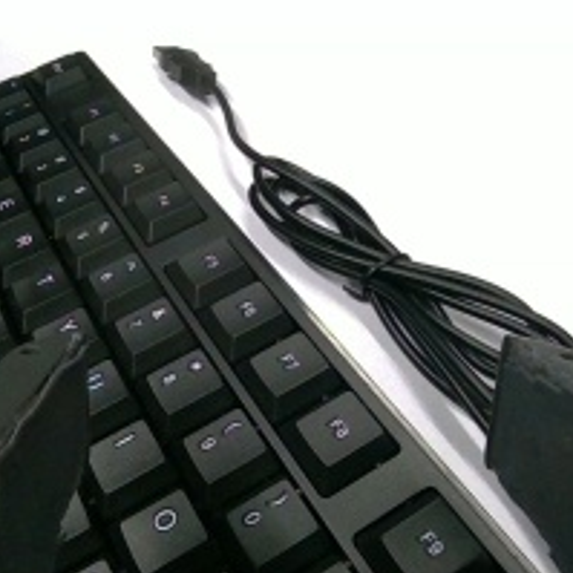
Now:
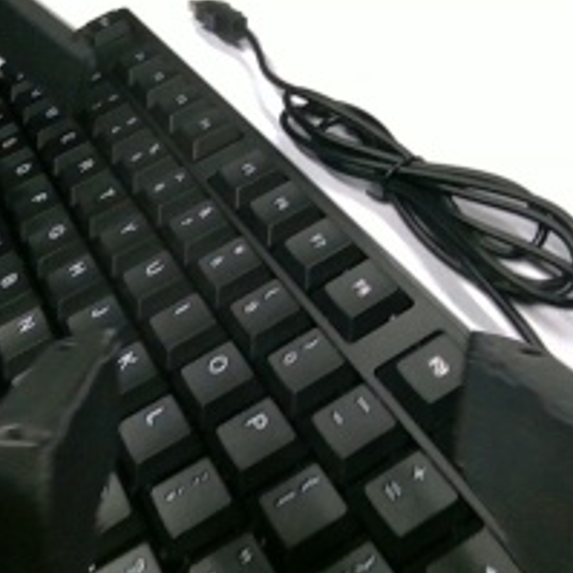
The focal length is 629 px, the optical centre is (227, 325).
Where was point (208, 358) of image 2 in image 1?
[154, 510]
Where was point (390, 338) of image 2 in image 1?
[373, 493]
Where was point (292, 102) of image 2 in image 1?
[262, 175]
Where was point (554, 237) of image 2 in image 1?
hidden
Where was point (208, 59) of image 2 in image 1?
[172, 115]
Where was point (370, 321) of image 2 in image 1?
[349, 469]
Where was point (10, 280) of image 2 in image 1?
out of view
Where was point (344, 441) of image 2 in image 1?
out of view
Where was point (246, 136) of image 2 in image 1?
[210, 218]
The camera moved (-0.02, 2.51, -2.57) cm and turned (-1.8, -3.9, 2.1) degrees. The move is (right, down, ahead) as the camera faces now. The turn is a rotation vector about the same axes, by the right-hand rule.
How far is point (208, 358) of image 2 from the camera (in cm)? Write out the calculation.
Match in image 1: (154, 510)
Lens distortion: small
With the camera's turn undone = (154, 510) rotated by (1.8, 3.9, -2.1) degrees = (204, 490)
Disparity in y = 490 - 358 = 132 px
Pixels from centre = 490 - 325 = 165 px
Depth = (focal length · move down - pixels from centre · move ahead) / disparity = (629 · 2.51 - 165 · (-2.57)) / 132 = (1578.79 - (-424.05)) / 132 = 2002.84 / 132 = 15.2 cm
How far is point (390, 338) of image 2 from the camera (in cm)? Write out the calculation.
Match in image 1: (373, 493)
Lens distortion: small
With the camera's turn undone = (373, 493) rotated by (1.8, 3.9, -2.1) degrees = (423, 469)
Disparity in y = 469 - 338 = 131 px
Pixels from centre = 469 - 325 = 144 px
Depth = (focal length · move down - pixels from centre · move ahead) / disparity = (629 · 2.51 - 144 · (-2.57)) / 131 = (1578.79 - (-370.08)) / 131 = 1948.87 / 131 = 14.9 cm
